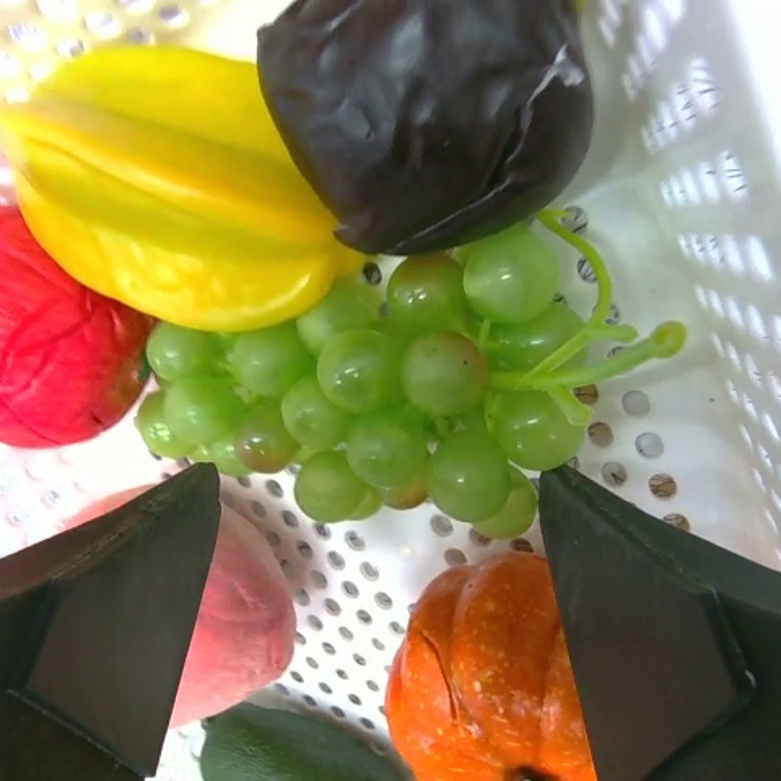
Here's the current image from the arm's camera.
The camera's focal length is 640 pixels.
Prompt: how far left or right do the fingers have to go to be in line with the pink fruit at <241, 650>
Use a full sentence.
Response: The side-to-side move that centers the gripper on the pink fruit at <241, 650> is 3.8 cm to the left.

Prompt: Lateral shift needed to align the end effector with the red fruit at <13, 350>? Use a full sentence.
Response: With respect to the gripper tips, the lateral displacement of the red fruit at <13, 350> is 8.9 cm to the left.

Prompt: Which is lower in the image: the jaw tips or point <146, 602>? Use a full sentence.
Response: In the image, point <146, 602> appears lower than the jaw tips.

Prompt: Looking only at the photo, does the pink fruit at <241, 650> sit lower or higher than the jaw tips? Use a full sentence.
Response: In the photo, the pink fruit at <241, 650> appears lower than the jaw tips.

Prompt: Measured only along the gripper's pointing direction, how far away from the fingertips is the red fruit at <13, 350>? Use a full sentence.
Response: Only counting the approach direction, the red fruit at <13, 350> is forward of the fingertip plane by 2.6 cm.

